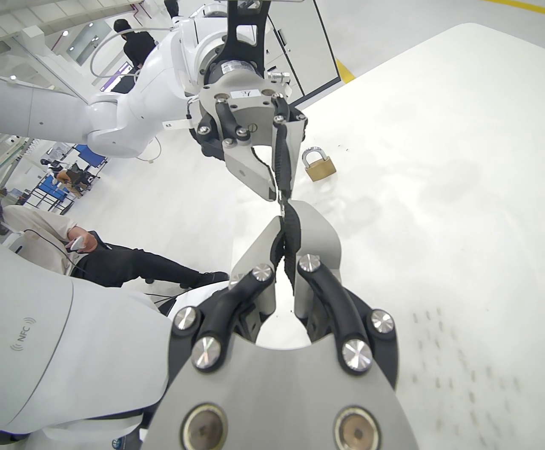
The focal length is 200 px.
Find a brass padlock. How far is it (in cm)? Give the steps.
Location: (320, 169)
Edges: (305, 168), (329, 157)
Apparent size = √((329 − 305)² + (168 − 157)²) = 26 px
Actual size ≈ 4.2 cm
Distance from the camera = focal length × actual size / apparent size = 200 × 4.2 / 26 = 32.3 cm
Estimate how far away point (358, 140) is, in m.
0.361
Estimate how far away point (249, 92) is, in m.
0.169
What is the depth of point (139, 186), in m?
3.164
